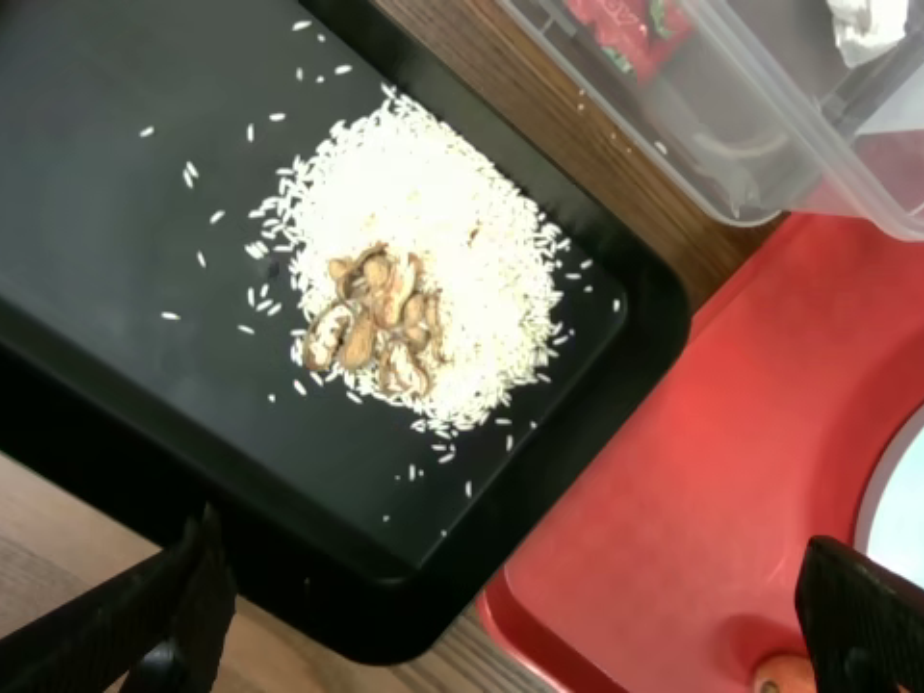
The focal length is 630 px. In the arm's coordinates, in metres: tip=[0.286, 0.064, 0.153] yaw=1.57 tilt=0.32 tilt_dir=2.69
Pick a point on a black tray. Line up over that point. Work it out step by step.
Black tray: at (45, 260)
Where the gripper would land: (457, 367)
Offset right in the image ≈ -0.148 m
Offset up in the image ≈ 0.042 m
Image right, in the arm's axes = (cos(yaw), sin(yaw)) = (cos(1.57), sin(1.57)) = (0.001, 1.000)
Image up, in the arm's axes = (-sin(yaw), cos(yaw)) = (-1.000, 0.001)
Move = offset right · image right + offset up · image up = -0.148 · (0.001, 1.000) + 0.042 · (-1.000, 0.001) = (-0.042, -0.148) m
Target = tip + move = (0.286, 0.064) + (-0.042, -0.148) = (0.244, -0.084) m
Length of the move = √((-0.042)² + (-0.148)²) = 0.154 m
Lined up already (within 0.02 m)? 0.154 ≥ 0.02, so no
